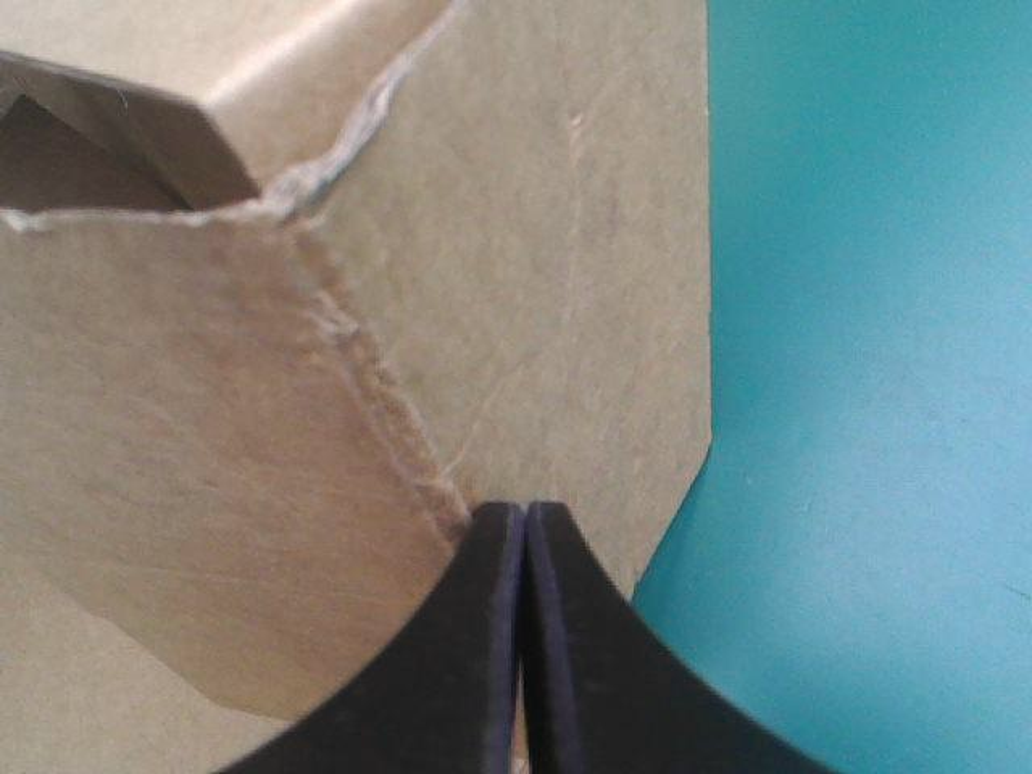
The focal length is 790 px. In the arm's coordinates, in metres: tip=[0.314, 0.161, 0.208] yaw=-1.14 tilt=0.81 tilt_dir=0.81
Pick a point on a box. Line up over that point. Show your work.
Box: pixel (357, 265)
Spot straight below the gripper: (675, 616)
Error right in the picture: about 0.002 m
Error up in the picture: about 0.022 m
Picture right, in the arm's axes = (cos(yaw), sin(yaw)) = (cos(-1.14), sin(-1.14)) = (0.418, -0.909)
Picture up, in the arm's axes = (-sin(yaw), cos(yaw)) = (0.909, 0.418)
Move = error right * picture right + error up * picture up = 0.002 * (0.418, -0.909) + 0.022 * (0.909, 0.418) = (0.021, 0.007) m
New position = tip + move = (0.314, 0.161) + (0.021, 0.007) = (0.335, 0.168) m
Length of the move = sqrt(0.021^2 + 0.007^2) = 0.022 m
Lined up already (within 0.02 m)? 0.022 >= 0.02, so no
